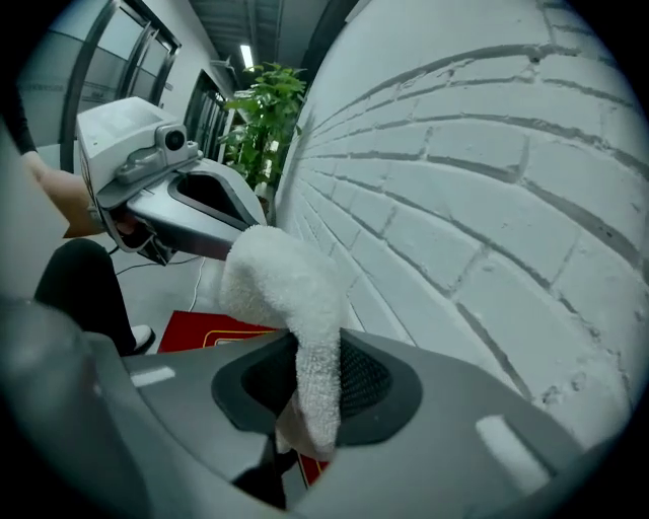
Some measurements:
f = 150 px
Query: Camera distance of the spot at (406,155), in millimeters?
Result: 184 mm.
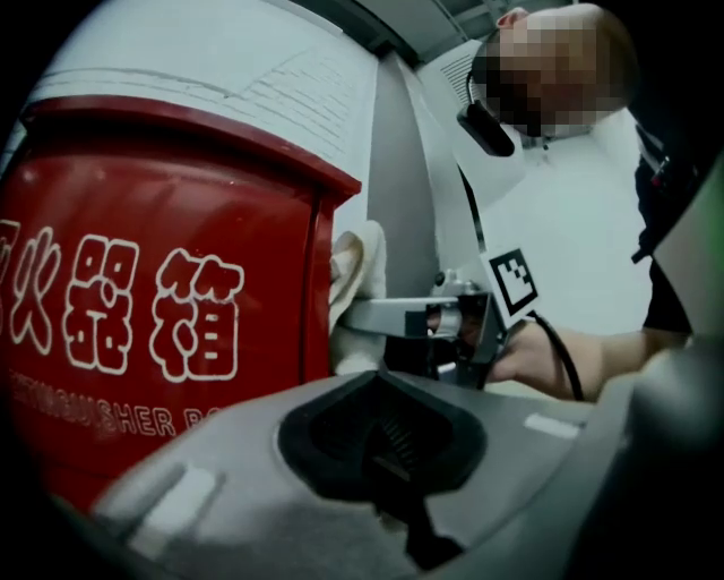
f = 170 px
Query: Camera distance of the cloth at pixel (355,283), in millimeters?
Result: 135 mm.
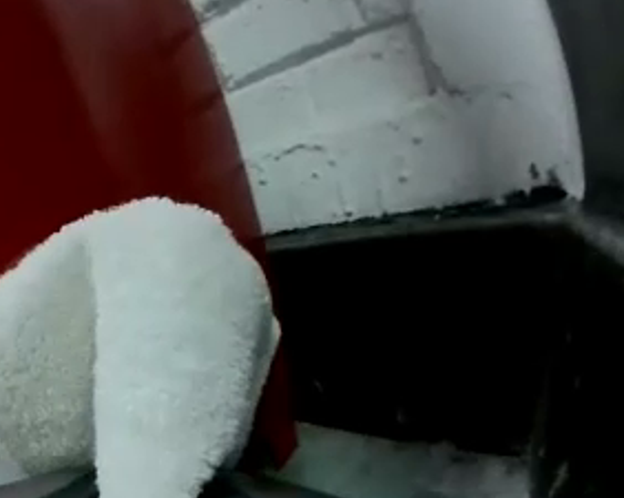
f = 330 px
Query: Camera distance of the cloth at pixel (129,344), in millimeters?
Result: 71 mm.
